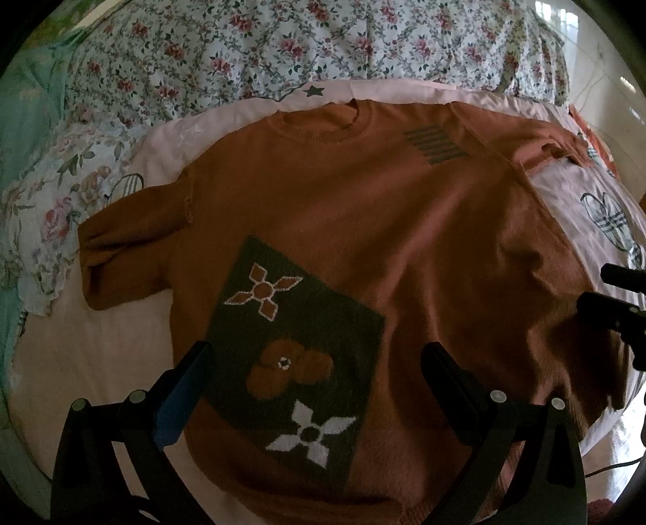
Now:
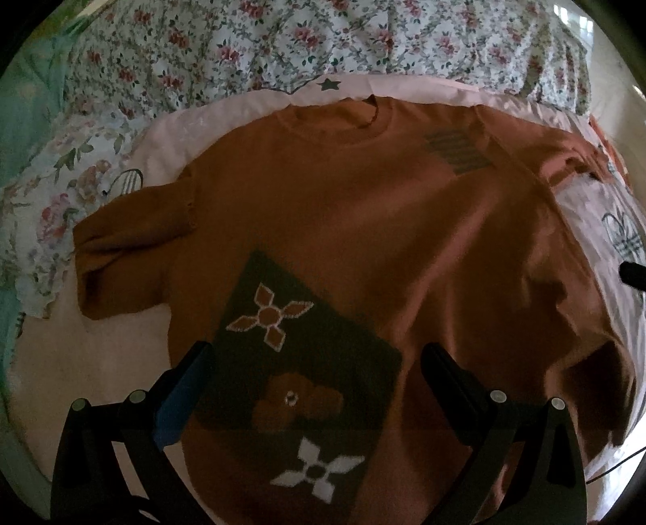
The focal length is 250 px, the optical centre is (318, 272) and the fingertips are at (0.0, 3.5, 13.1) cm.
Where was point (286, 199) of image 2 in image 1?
[276, 192]
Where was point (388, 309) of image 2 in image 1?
[371, 279]
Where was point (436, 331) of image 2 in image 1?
[416, 299]
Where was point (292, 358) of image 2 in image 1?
[284, 326]
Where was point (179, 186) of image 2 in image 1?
[177, 185]
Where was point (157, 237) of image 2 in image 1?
[157, 231]
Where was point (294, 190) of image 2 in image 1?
[283, 184]
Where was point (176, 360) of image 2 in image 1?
[177, 355]
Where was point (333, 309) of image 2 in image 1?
[321, 282]
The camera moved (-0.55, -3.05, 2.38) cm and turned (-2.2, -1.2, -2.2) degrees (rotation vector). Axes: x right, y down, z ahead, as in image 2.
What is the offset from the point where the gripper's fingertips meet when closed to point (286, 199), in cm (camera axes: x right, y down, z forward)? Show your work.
In image 1: (276, 192)
Lens distortion: too large to triangulate
Depth ~ 25.7 cm
Right of the camera ~ -3.4 cm
Down from the camera ~ -7.7 cm
Offset = (right, down, depth) - fingertips = (-3.4, -7.7, 25.7) - (0.0, 3.5, 13.1) = (-3.4, -11.2, 12.6) cm
Between the fingers? no
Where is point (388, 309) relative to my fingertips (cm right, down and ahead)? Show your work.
In image 1: (371, 279)
Lens distortion: small
Without the rotation = (371, 279) rotated by (2.2, 1.2, 2.2) degrees = (376, 272)
Parallax in y = 272 - 309 = -37 px
Pixels from centre = 272 - 272 = 0 px
Depth = (focal length * move down - pixels from centre * move ahead) / parallax = (250 * (-3.05) - 0 * 2.38) / (-37) = (-762.5 - 0) / (-37) = -762.5 / (-37) = 20.6 cm
Right of the camera ~ 5.9 cm
Down from the camera ~ 3.2 cm
Offset = (right, down, depth) - fingertips = (5.9, 3.2, 20.6) - (0.0, 3.5, 13.1) = (5.9, -0.3, 7.5) cm
Between the fingers? no
